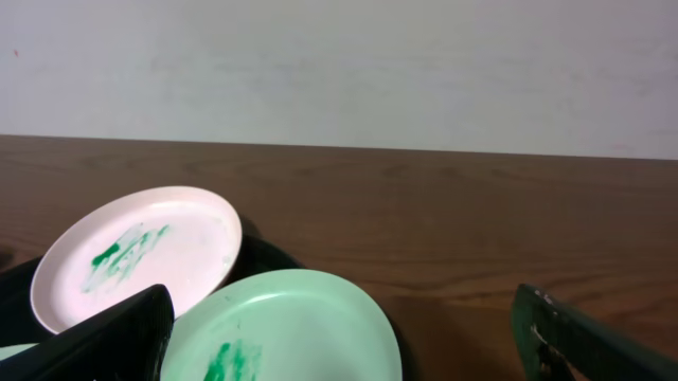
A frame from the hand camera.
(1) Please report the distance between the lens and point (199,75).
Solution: 0.58 m.
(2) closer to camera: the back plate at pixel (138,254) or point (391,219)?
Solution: The back plate at pixel (138,254).
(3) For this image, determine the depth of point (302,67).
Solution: 0.54 m.
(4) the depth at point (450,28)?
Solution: 0.49 m.
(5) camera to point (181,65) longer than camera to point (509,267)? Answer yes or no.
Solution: Yes.
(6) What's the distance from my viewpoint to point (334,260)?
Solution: 0.36 m.
